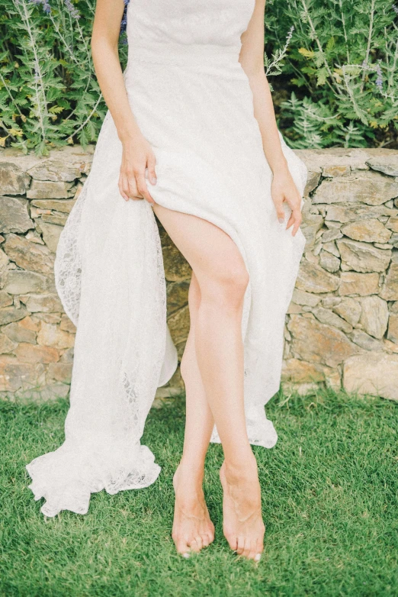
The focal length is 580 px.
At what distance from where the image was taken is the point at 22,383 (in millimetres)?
2596

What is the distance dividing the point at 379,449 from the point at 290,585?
0.77m

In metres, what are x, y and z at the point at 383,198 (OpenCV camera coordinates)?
(0.76, -0.41, 2.37)

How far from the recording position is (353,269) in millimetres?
2465

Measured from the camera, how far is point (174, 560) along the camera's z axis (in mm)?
1765

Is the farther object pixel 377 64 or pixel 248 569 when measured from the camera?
pixel 377 64

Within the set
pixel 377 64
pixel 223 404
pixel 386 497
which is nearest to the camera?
pixel 223 404

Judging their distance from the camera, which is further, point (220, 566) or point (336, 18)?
point (336, 18)

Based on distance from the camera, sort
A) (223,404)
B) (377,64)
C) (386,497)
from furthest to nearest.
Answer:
(377,64) > (386,497) > (223,404)

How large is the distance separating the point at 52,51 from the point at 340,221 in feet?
5.08

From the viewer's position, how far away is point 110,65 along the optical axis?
5.93 ft

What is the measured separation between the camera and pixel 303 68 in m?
2.62

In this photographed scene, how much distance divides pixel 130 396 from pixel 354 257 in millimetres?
1098

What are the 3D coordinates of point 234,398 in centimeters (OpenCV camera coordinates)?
(10, 29, 168)

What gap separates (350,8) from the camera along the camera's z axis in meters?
2.51

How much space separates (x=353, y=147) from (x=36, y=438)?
6.09ft

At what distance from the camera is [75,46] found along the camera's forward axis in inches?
99.2

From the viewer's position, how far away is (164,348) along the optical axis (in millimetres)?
2113

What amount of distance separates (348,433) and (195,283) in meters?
0.95

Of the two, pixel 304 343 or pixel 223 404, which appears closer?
pixel 223 404

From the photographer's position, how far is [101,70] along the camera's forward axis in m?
1.82

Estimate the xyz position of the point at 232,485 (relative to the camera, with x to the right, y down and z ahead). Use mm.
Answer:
(102, 562, 1746)

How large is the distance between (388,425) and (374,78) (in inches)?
59.6
